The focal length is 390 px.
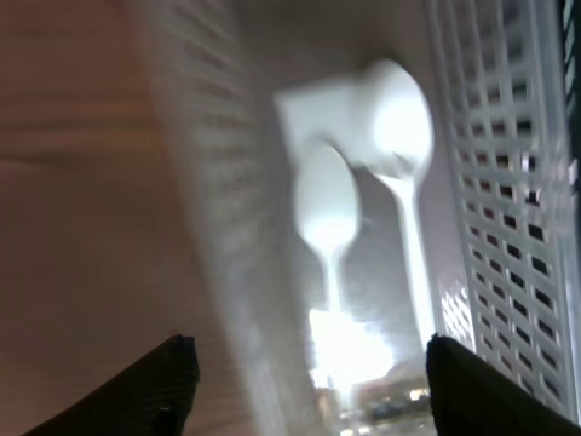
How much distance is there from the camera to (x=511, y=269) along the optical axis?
0.181 metres

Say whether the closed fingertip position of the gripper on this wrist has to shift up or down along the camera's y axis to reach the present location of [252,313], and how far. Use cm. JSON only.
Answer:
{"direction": "down", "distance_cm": 2.6}

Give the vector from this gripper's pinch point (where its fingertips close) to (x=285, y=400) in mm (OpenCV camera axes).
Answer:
(-6, 87, 165)

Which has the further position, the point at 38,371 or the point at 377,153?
the point at 38,371

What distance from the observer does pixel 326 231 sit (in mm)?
235

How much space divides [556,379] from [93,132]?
0.269 m

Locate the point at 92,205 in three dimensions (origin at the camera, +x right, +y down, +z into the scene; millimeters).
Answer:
(-121, -8, 244)

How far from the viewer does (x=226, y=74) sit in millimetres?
224

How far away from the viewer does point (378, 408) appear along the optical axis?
0.256 metres

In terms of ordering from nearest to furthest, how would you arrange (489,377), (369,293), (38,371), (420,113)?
(489,377)
(420,113)
(369,293)
(38,371)

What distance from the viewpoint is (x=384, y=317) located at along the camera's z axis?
24.4cm

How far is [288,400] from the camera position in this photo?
0.260 metres

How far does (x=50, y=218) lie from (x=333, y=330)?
18.9 cm

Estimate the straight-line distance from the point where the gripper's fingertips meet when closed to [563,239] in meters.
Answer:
0.112

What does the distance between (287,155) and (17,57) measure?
0.541ft

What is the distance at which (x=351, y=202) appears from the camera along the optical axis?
0.757ft

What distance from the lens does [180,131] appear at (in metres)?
0.232

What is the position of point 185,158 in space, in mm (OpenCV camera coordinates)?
(-61, -35, 234)

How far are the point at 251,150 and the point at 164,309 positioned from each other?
0.380 feet

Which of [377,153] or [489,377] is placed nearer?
[489,377]

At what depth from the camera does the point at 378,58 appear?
0.704ft

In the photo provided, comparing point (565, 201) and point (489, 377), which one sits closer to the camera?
point (489, 377)

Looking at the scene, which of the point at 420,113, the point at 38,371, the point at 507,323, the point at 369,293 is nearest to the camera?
the point at 507,323

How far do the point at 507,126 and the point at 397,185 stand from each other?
0.243ft

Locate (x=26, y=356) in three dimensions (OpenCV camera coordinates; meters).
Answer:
(-0.177, 0.093, 0.268)

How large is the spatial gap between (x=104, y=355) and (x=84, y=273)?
0.188 feet

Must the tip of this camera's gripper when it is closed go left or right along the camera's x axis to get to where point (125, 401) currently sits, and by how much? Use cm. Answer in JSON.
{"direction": "left", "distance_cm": 3.1}
